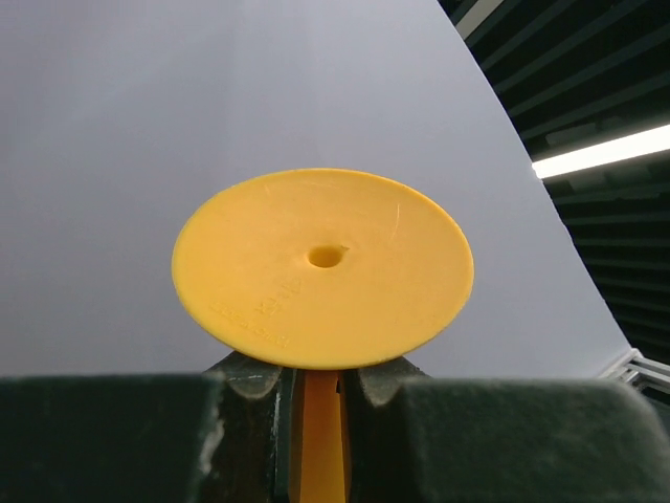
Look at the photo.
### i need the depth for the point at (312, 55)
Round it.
56 cm.

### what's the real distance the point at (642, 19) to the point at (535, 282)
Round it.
223 cm.

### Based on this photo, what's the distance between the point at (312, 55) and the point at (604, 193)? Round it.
291 cm.

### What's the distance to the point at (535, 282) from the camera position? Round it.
65 cm.

